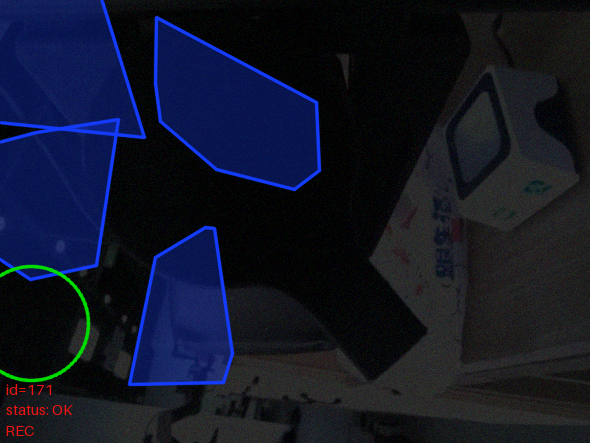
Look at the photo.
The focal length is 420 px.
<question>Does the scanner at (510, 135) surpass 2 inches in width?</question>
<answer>Yes</answer>
